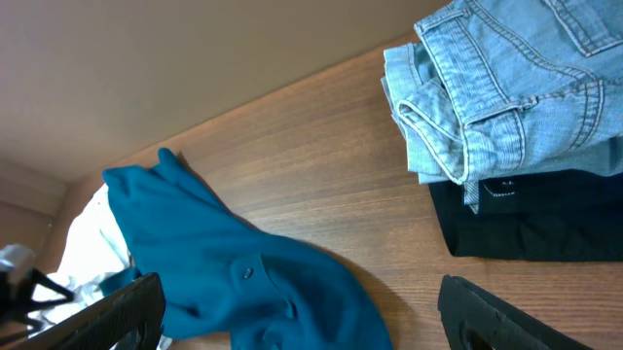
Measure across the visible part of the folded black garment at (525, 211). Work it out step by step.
Physical size ≈ 7.0 cm
Edges: (525, 175), (525, 260)
Size in the image = 260 - 175 = 85 px
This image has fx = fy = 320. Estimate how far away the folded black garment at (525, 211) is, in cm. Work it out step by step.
Distance = focal length · physical size / size in the image = 320 · 7.0 / 85 = 26.4 cm
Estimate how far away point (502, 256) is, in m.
0.265
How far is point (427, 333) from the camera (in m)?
0.291
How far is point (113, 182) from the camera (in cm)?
69.0
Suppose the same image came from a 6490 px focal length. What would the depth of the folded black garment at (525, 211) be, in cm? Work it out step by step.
Distance = focal length · physical size / size in the image = 6490 · 7.0 / 85 = 534.5 cm
